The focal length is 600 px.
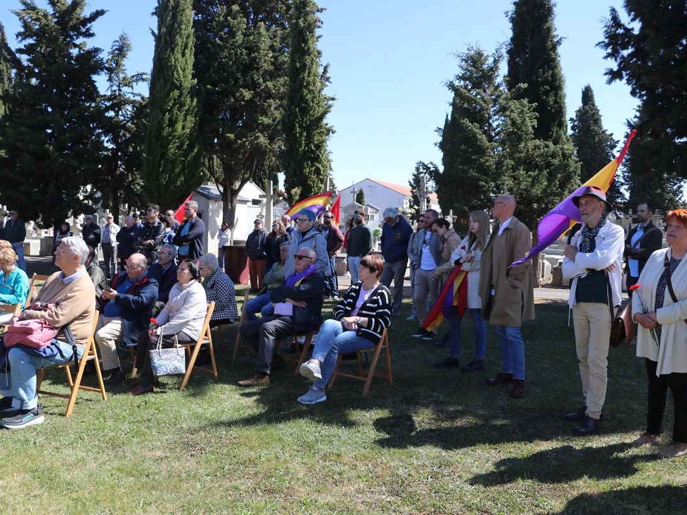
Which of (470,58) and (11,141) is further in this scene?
(11,141)

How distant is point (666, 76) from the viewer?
9.84m

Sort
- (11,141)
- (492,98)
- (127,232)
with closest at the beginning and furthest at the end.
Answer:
1. (127,232)
2. (492,98)
3. (11,141)

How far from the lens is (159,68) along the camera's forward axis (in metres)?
23.9

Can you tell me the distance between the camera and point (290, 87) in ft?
82.9

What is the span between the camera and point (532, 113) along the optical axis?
1607 centimetres

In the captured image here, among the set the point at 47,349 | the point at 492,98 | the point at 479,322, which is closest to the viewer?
the point at 47,349

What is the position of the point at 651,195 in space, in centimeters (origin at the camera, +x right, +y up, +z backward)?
(2082, 420, -4065)

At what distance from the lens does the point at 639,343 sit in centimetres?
448

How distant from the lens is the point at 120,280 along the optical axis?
6.89 meters

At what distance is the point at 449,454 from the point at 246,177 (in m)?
26.2

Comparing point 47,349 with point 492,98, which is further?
point 492,98

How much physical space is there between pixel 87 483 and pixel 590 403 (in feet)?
12.4

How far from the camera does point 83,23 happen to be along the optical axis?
21.5m

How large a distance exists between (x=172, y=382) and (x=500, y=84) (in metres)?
13.2

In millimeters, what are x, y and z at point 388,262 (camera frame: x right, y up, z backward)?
(762, -93, -10149)

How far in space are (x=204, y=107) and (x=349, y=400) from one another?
77.3 ft

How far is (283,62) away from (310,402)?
78.7 feet

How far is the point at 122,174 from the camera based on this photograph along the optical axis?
75.6ft

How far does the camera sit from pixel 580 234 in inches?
197

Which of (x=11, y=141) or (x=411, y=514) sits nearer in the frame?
(x=411, y=514)

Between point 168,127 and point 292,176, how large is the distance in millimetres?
5493

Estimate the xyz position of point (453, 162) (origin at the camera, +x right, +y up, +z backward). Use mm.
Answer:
(3043, 2626, -16595)
